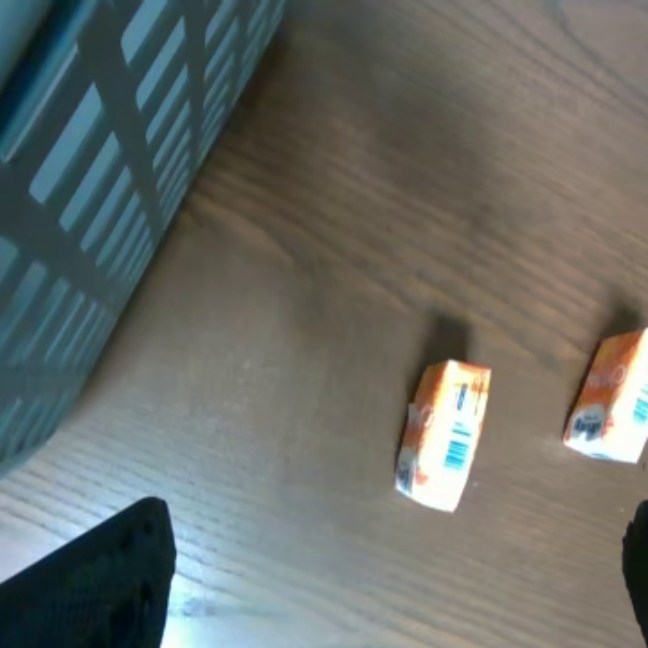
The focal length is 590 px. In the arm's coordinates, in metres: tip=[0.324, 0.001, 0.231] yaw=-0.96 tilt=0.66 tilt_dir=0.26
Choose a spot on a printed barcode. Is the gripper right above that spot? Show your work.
Printed barcode: at (459, 434)
Spot straight below the gripper: (277, 450)
Offset right in the image ≈ 0.087 m
Offset up in the image ≈ 0.011 m
Image right, in the arm's axes = (cos(yaw), sin(yaw)) = (cos(-0.96), sin(-0.96)) = (0.574, -0.819)
Image up, in the arm's axes = (-sin(yaw), cos(yaw)) = (0.819, 0.574)
Move = offset right · image right + offset up · image up = 0.087 · (0.574, -0.819) + 0.011 · (0.819, 0.574) = (0.059, -0.065) m
New position = tip + move = (0.324, 0.001) + (0.059, -0.065) = (0.383, -0.064) m
Length of the move = √(0.059² + (-0.065)²) = 0.088 m
Lined up (within 0.02 m)? 0.088 ≥ 0.02, so no
